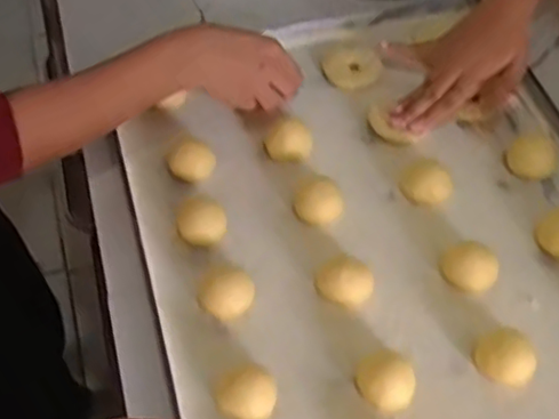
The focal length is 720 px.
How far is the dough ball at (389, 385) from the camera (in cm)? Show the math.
Edges: (386, 349), (386, 413)
Physical size: about 4.9 cm
Size in pixels = 413 - 349 = 64 px
Depth = focal length * physical size / size in pixels = 720 * 4.9 / 64 = 55.1 cm
